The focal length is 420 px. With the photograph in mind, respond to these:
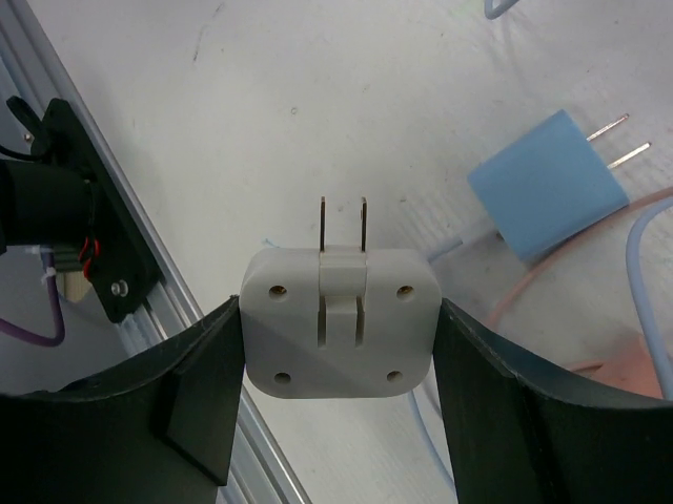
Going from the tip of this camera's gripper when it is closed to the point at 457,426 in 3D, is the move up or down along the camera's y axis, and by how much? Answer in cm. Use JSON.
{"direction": "down", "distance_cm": 2.8}

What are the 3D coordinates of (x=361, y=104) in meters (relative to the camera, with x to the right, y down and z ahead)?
(0.008, -0.080, 0.215)

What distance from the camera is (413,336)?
13.8cm

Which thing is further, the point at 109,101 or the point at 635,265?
the point at 109,101

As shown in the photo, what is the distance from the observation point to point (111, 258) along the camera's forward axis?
12.66 inches

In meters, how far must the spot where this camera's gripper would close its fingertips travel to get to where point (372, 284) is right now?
0.025

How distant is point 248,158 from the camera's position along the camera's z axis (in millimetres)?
259

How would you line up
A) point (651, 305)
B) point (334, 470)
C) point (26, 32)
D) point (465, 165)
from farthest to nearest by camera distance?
1. point (26, 32)
2. point (334, 470)
3. point (465, 165)
4. point (651, 305)

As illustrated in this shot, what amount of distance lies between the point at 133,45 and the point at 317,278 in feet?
0.963

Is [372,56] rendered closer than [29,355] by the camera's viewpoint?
Yes

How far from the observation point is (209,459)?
10.1cm

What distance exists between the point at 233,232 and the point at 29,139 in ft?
0.899

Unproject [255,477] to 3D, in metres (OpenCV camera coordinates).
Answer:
(-0.059, 0.143, 0.268)

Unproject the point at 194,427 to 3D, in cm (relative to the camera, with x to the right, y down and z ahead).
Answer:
(-3.3, 3.8, 9.1)

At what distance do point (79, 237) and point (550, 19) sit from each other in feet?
1.122

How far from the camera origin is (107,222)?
31.9cm

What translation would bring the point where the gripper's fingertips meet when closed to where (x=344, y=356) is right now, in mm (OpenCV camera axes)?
(1, 15, -9)

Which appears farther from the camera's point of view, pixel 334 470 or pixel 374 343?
pixel 334 470

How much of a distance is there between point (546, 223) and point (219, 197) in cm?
20.3

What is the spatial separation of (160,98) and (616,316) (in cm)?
31.2

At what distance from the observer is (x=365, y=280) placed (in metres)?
0.129

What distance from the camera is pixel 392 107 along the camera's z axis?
0.676 feet

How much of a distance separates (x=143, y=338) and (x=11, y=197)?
0.436 ft

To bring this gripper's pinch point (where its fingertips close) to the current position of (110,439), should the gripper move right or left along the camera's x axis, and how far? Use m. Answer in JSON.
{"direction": "left", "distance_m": 0.033}

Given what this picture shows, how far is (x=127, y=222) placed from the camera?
0.314 m

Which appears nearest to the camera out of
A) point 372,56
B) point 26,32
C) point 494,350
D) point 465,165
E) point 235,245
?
point 494,350

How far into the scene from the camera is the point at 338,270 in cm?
12.8
